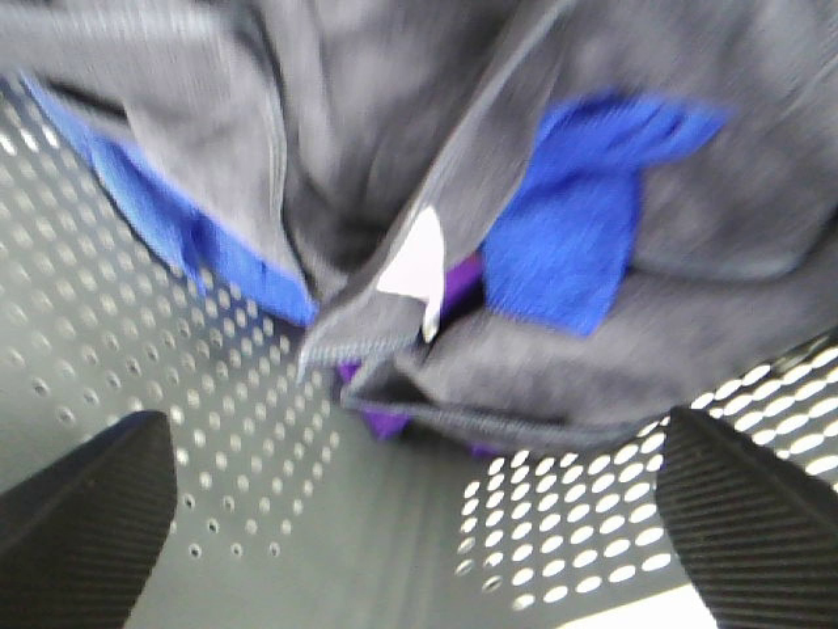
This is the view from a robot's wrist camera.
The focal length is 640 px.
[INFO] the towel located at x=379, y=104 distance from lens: 196 mm.
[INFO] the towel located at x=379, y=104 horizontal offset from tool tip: Left by 10 mm.
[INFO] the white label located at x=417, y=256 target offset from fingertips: Right by 1 mm, up by 21 mm, forward by 57 mm.
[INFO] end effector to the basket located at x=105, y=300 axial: 91 mm.
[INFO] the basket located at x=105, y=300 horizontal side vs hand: Left.
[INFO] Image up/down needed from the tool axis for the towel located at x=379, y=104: Up.
